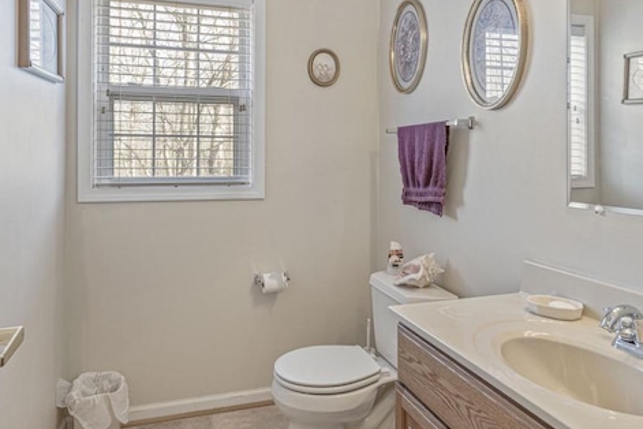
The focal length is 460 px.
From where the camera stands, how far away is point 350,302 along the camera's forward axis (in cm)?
268

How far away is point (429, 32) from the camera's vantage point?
2077 millimetres

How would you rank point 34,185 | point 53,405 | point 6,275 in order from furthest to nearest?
1. point 53,405
2. point 34,185
3. point 6,275

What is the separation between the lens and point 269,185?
2481mm

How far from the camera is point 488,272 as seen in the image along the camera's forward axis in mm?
1751

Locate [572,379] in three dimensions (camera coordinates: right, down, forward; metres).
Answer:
(0.61, 0.40, 1.16)

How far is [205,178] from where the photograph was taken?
241cm

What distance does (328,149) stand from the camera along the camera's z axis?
257cm

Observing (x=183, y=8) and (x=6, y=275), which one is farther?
(x=183, y=8)

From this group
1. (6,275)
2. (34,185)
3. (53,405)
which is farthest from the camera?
(53,405)

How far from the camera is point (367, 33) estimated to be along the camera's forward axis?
102 inches

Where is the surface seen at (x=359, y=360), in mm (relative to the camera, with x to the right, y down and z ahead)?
(163, 616, 2015)

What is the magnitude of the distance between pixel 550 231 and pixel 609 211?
21 centimetres

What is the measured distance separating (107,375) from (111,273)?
47 centimetres

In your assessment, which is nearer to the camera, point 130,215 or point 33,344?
point 33,344

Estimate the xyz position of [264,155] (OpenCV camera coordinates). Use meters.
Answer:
(-0.31, -0.32, 2.45)

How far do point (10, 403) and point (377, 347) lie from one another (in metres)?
1.42

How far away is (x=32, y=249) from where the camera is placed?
1.64 meters

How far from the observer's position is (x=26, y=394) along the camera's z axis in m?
1.60

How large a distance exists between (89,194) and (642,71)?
7.24 feet

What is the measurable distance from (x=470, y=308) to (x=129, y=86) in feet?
6.21

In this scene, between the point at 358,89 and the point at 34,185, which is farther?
the point at 358,89

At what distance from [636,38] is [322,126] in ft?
5.22
